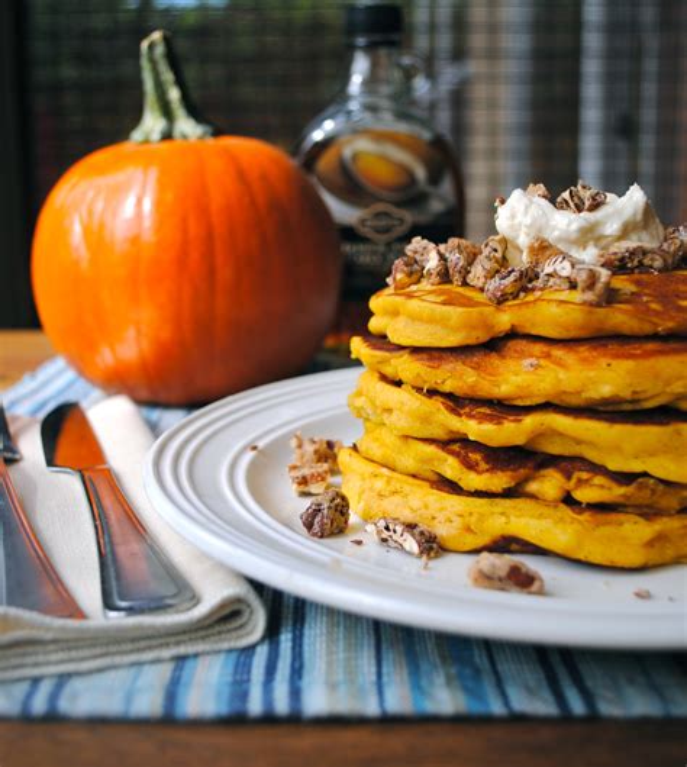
Please report the distance between the lens and the candied pecan piece at column 505, row 574. Use metres. Tell me briefly.
Answer: Around 0.501 meters.
Please report the distance between the lens and the orange pumpkin at column 183, row 258. Use metres. Tell me briefly.
Answer: Around 0.755 meters.
Please report the distance between the lens and the point at column 664, row 276. Use metres. Tell me briefly.
Answer: Around 0.551 meters.
Please report the distance between the lens and the white whipped topping swirl at column 577, row 226. Use metres. Tell me briefly.
Answer: Around 0.562 meters.
Please report the distance between the lens and the point at column 226, row 599. Use metres. Tell me briefly.
Answer: Around 0.501 meters.
